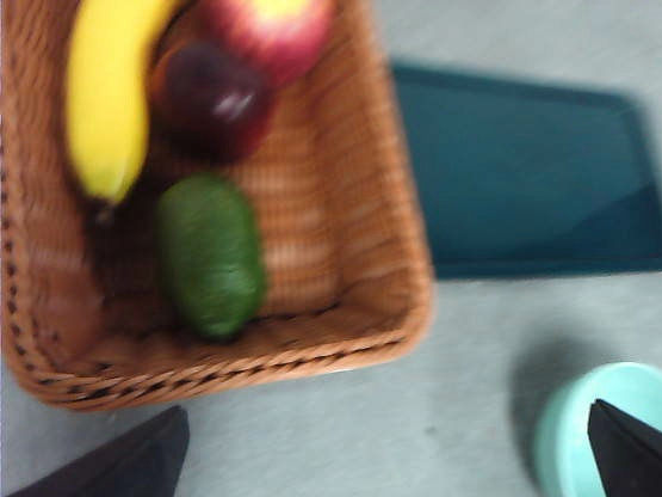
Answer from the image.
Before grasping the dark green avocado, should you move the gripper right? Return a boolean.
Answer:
False
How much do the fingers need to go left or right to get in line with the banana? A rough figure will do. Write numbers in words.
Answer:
Fourteen centimetres to the left
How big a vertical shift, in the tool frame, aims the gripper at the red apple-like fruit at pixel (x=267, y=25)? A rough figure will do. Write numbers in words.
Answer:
Ten centimetres up
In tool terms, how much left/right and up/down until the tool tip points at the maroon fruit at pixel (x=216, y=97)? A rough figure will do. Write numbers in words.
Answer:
Nine centimetres to the left / six centimetres up
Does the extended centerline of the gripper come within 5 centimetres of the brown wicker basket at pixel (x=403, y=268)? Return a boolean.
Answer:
True
